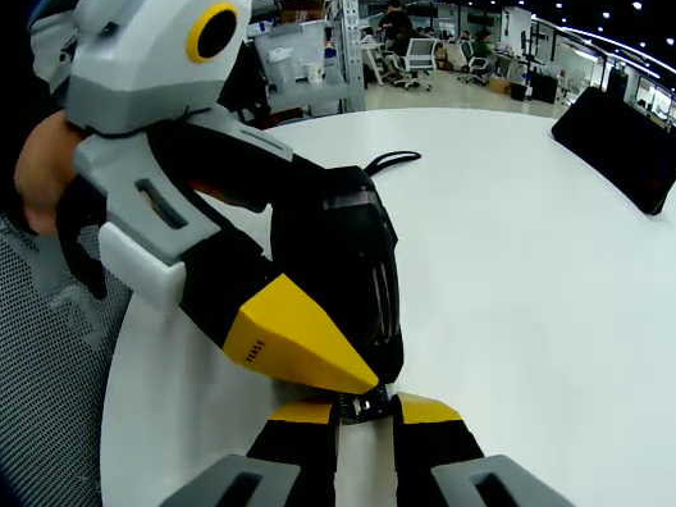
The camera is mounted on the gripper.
What depth would a depth sensor at the camera report for the spot at x=465, y=318? Answer in a sentence. -> Its depth is about 141 mm.
Okay, the spot at x=328, y=343 versus the spot at x=371, y=78: which one's closer to the camera? Answer in a sentence. -> The spot at x=328, y=343 is nearer.
Distance of the spot at x=205, y=360 from the lens? Tell me briefly. -> Close to 143 mm.
Estimate how far from the lens the spot at x=446, y=54 is. Tell me briefly. -> Close to 3681 mm.
